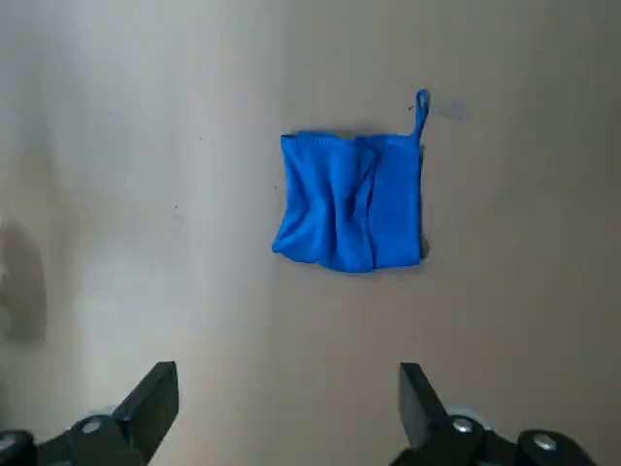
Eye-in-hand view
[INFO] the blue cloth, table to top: 1.2 inches
